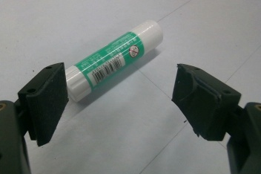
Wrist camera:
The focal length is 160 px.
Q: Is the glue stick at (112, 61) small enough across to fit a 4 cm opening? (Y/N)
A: Y
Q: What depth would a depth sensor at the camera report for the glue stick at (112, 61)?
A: The camera is 12.5 cm from the glue stick at (112, 61).
